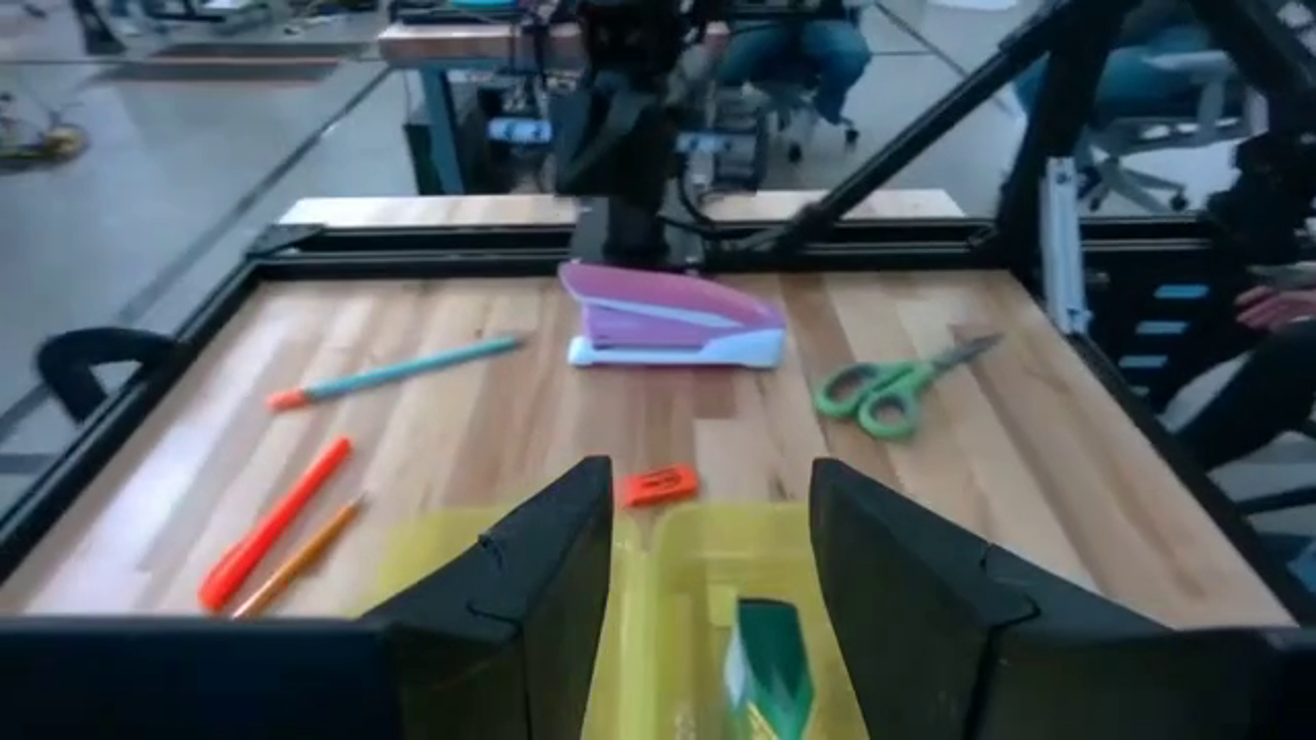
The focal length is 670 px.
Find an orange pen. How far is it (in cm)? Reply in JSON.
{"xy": [239, 562], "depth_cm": 38.5}
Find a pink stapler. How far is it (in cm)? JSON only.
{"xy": [661, 317], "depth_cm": 50.0}
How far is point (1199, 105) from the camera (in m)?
2.058
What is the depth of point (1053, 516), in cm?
40.8
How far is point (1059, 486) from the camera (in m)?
0.427
